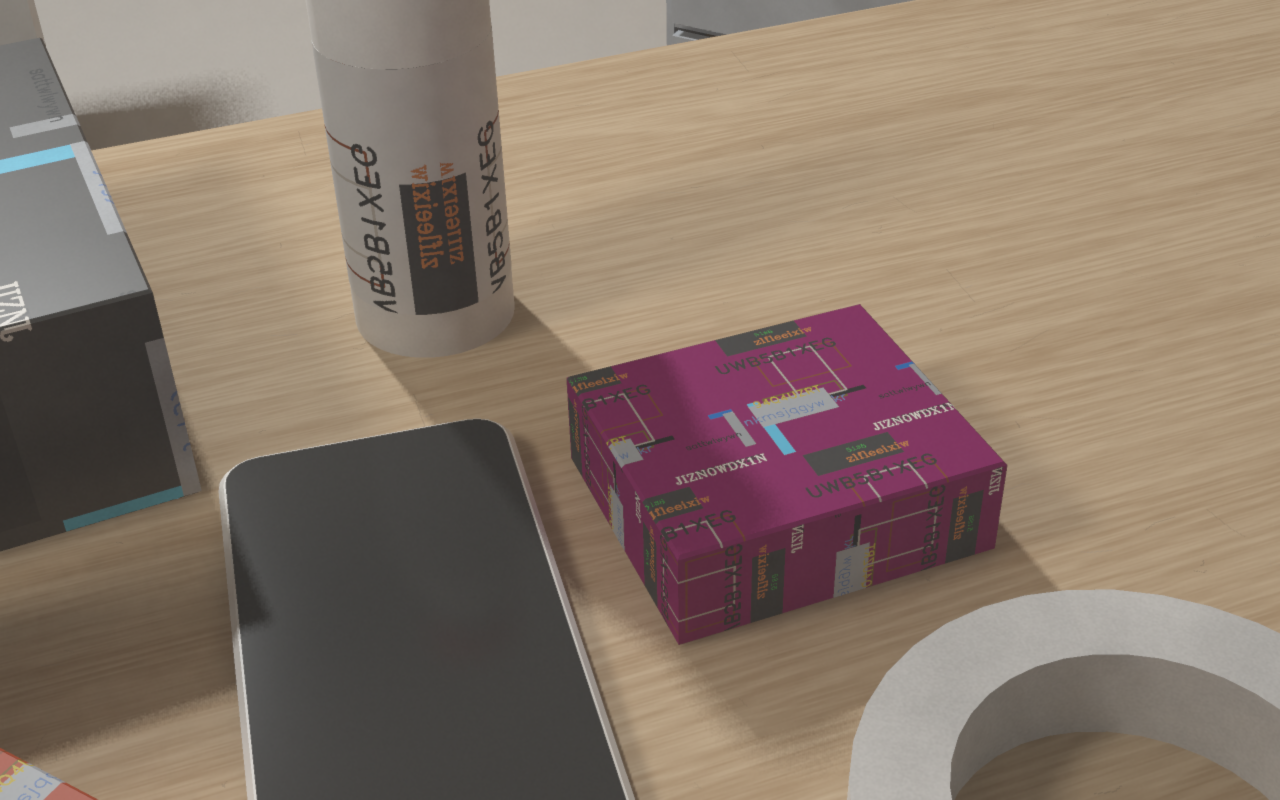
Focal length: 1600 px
Depth reading at the box @ (780, 469)? Tell me briefly. Answer: 376 millimeters, roughly.
camera to the spot at pixel (236, 283) distance pls
Tell me briefly. Answer: Roughly 497 millimeters.
Of the spot at pixel (675, 519) and the spot at pixel (145, 241), which has the smaller depth? Tell me briefly. Answer: Pretty sure it's the spot at pixel (675, 519).
Any idea how far the spot at pixel (457, 781) is from the spot at pixel (675, 519)? Tell me briefly. Answer: Somewhere around 76 millimeters.
Is the spot at pixel (801, 546) set back farther from the camera than the spot at pixel (693, 7)? Answer: no
Estimate the distance between the camera and the spot at pixel (478, 639). Tell me briefly. Answer: Estimated at 362 millimeters.
The spot at pixel (457, 781) — depth? Tell me briefly. Answer: The spot at pixel (457, 781) sits about 330 millimeters away.
